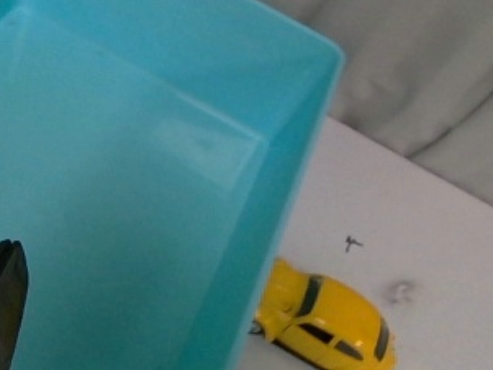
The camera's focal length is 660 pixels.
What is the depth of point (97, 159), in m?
0.439
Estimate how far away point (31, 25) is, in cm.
49.8
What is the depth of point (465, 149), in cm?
50.5
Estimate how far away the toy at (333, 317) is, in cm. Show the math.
Real size ≈ 5.0 cm
Edges: (307, 360), (351, 289)
Apparent size = sqrt((351 - 307)^2 + (360 - 289)^2) = 84 px
Distance = focal length * real size / apparent size = 660 * 5.0 / 84 = 39.3 cm
